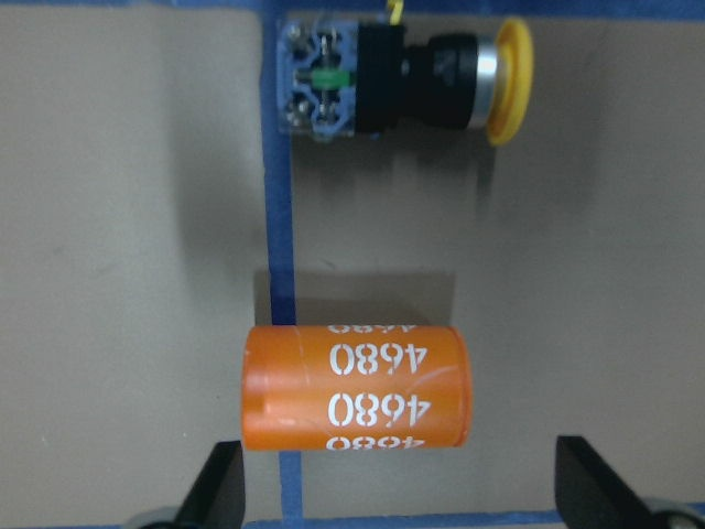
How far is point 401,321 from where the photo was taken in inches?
8.47

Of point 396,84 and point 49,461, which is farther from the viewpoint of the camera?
point 49,461

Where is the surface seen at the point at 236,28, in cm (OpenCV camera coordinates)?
(-4.0, -7.9, 17.0)

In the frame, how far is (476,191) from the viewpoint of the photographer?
196 mm

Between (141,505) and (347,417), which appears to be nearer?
(347,417)

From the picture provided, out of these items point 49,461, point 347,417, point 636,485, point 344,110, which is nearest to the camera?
point 344,110

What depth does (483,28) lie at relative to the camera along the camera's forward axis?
0.572 feet

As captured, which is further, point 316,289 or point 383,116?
point 316,289

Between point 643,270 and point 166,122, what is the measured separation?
0.643ft

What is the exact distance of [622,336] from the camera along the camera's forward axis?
0.732 feet

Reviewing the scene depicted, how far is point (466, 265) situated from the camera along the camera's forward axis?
20.7 centimetres

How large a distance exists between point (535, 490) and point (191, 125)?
9.07 inches

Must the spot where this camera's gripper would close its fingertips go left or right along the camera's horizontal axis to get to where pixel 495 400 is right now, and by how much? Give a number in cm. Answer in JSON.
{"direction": "right", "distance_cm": 5.1}

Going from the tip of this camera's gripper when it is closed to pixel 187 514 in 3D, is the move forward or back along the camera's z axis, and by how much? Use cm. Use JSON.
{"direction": "back", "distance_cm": 4.9}

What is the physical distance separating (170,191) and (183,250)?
2.4 cm

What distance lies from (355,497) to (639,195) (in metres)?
0.186

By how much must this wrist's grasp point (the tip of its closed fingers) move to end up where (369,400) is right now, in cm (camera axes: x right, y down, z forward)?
(-0.8, -1.1, 1.6)

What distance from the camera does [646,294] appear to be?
21.6 centimetres

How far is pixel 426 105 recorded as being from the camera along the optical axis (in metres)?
0.156

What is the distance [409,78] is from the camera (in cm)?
15.2

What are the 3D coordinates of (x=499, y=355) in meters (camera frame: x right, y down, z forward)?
(0.063, 0.039, 0.223)

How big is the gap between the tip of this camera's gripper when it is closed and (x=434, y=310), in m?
0.069

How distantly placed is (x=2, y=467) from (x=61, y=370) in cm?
6.2

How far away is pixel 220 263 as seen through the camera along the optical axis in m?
0.201

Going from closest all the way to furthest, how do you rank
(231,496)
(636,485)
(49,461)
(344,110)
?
1. (231,496)
2. (344,110)
3. (49,461)
4. (636,485)

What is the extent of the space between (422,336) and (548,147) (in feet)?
0.278

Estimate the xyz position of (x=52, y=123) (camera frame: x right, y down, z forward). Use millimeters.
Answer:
(-106, -50, 178)
